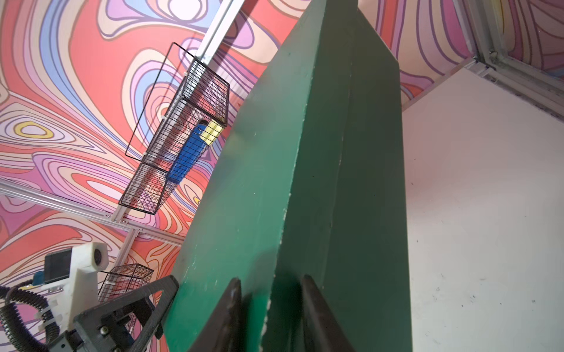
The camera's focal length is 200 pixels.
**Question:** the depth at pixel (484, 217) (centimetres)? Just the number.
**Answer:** 31.9

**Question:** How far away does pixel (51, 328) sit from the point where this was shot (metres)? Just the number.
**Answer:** 0.207

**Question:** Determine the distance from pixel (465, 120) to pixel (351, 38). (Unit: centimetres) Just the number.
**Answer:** 39.4

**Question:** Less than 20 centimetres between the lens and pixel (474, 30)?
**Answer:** No.

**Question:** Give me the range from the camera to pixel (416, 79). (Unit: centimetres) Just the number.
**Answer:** 49.7

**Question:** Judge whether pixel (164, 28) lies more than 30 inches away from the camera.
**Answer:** No.

